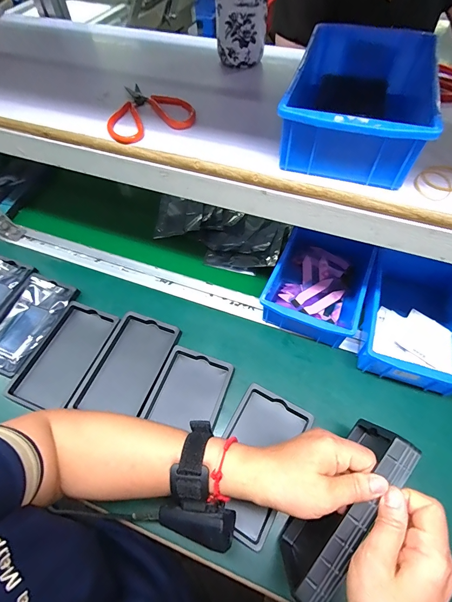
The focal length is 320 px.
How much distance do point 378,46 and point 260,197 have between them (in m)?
0.223

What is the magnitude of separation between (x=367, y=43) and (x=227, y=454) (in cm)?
46.4

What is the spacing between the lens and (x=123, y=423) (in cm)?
31.3

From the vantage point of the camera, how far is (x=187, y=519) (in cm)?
29.5

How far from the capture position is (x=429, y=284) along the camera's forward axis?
0.492 metres

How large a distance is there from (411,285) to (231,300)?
0.288 metres

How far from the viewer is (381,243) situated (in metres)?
0.337

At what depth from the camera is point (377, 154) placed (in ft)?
0.909

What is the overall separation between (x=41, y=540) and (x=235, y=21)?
0.559m

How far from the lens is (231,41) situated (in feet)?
1.351

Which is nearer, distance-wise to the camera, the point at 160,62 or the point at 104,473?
the point at 104,473

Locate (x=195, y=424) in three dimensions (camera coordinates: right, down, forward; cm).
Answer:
(-3.0, 12.4, 31.9)

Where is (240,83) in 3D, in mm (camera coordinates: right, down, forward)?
(20, -302, 439)

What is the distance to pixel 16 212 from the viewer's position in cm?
63.8

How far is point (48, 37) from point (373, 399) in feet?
2.642

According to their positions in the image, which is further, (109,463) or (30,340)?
(30,340)

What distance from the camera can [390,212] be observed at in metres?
0.303

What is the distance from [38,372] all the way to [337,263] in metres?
0.489

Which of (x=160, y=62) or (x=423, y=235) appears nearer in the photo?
(x=423, y=235)

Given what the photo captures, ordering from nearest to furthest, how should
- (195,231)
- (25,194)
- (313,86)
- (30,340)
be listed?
(313,86), (30,340), (195,231), (25,194)

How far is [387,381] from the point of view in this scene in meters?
0.434

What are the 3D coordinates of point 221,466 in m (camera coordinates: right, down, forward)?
(-0.004, 0.144, 0.275)

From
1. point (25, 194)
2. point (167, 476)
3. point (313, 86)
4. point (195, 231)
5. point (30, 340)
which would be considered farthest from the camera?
point (25, 194)
